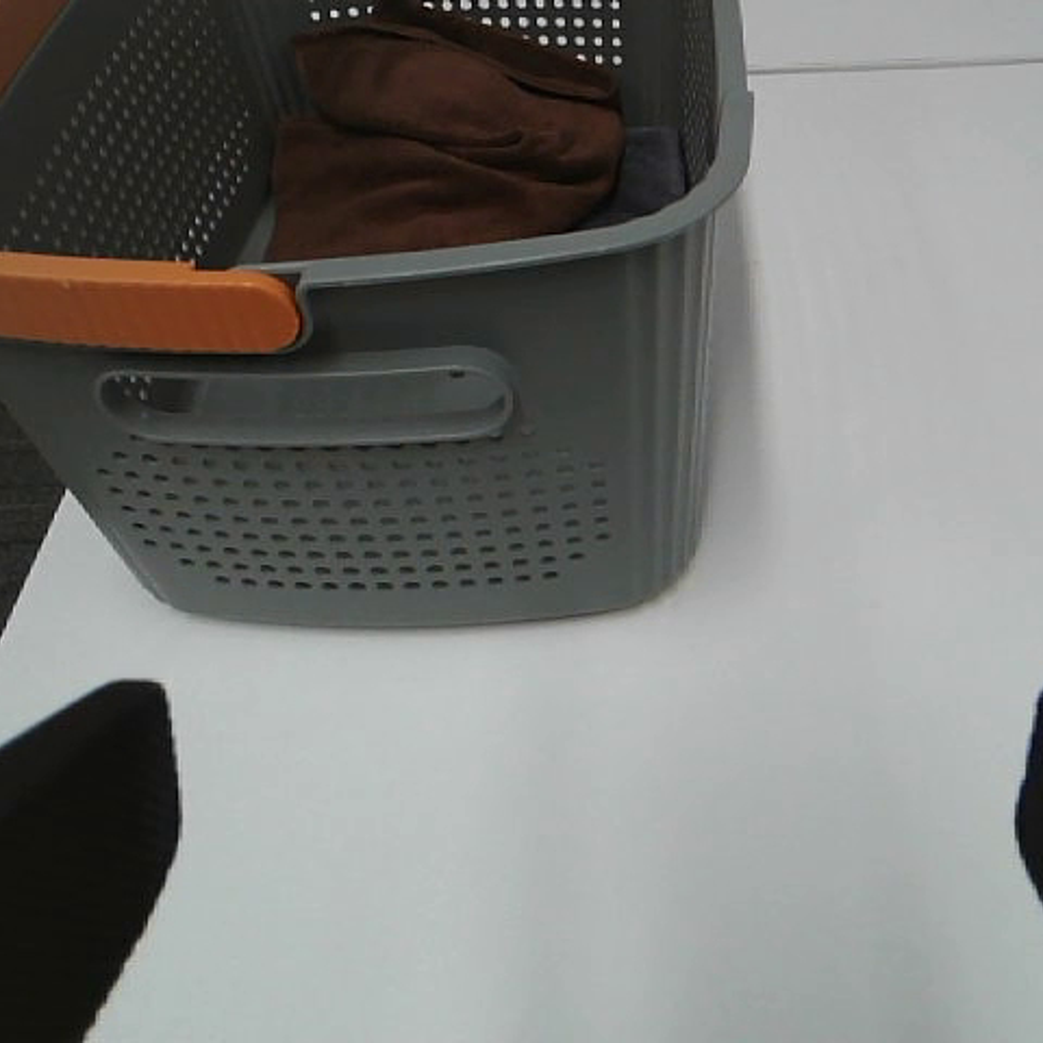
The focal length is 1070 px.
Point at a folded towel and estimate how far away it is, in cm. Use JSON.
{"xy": [444, 142], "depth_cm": 49.5}
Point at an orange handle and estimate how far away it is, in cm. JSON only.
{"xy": [109, 292], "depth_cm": 25.2}
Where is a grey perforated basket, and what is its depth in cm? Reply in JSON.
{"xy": [413, 500], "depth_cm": 32.8}
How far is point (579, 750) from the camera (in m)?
0.36
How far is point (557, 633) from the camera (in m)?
0.39
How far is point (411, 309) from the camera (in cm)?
26.2
